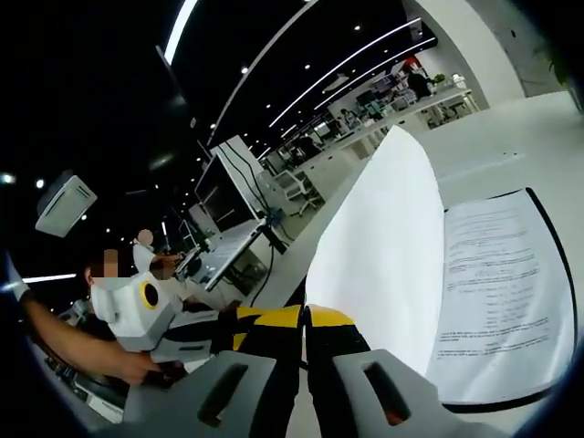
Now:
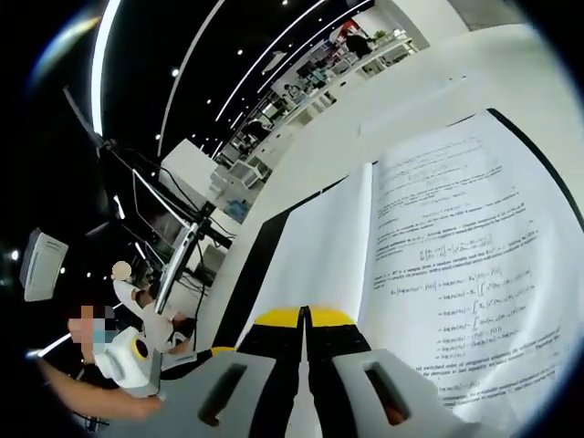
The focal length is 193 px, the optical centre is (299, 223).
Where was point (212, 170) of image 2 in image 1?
[257, 172]
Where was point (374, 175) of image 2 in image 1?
[445, 221]
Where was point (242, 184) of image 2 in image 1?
[284, 194]
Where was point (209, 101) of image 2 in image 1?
[268, 106]
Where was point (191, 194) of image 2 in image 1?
hidden
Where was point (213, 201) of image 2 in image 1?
[252, 202]
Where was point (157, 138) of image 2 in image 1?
[212, 127]
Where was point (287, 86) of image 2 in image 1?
[344, 110]
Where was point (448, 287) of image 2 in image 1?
[486, 292]
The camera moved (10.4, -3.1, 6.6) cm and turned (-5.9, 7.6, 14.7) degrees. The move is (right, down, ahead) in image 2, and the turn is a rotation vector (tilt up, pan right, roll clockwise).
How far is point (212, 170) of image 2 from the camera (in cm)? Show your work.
Match in image 1: (257, 172)
Lens distortion: too large to triangulate
Depth by eye ≈ 413.2 cm
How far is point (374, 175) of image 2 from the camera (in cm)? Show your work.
Match in image 1: (445, 221)
Lens distortion: too large to triangulate
Depth by eye ≈ 21.6 cm
